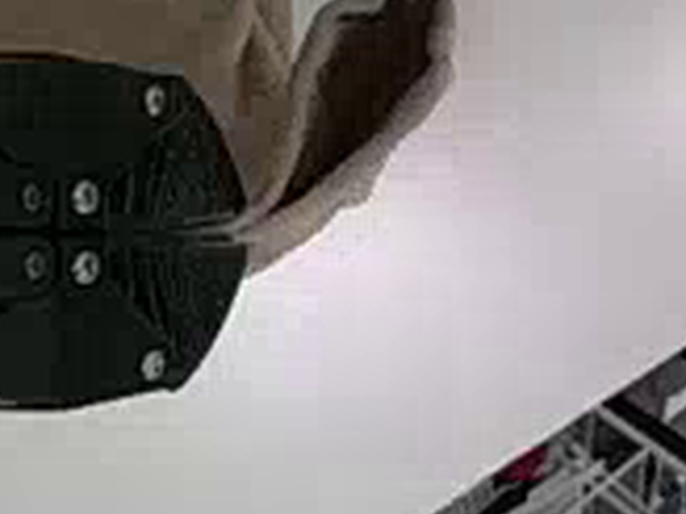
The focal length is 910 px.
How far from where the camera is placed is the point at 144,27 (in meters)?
0.362

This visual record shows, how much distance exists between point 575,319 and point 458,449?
128 mm

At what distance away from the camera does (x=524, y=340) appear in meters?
0.638

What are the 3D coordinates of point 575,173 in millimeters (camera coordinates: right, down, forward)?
(155, -56, 591)

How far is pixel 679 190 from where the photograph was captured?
67.4 cm

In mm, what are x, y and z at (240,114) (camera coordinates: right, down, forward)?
(-43, -63, 417)

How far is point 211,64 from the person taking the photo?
1.269 feet

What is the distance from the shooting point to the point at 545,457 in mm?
1999

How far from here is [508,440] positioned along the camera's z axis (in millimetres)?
681

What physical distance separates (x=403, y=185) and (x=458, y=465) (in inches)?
9.61

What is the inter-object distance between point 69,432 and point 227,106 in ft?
0.561

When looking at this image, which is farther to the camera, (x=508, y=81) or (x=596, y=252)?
(x=596, y=252)

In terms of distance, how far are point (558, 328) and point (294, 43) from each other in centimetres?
32.5

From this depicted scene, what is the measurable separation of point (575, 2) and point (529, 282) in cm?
19.2

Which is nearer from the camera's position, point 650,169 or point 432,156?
point 432,156

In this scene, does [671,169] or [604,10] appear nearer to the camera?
[604,10]

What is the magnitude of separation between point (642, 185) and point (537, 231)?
0.354 ft

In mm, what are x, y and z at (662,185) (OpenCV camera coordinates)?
(242, -54, 659)

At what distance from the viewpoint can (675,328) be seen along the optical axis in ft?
2.511

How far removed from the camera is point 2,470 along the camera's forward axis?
0.447 m

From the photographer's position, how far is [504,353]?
2.069ft
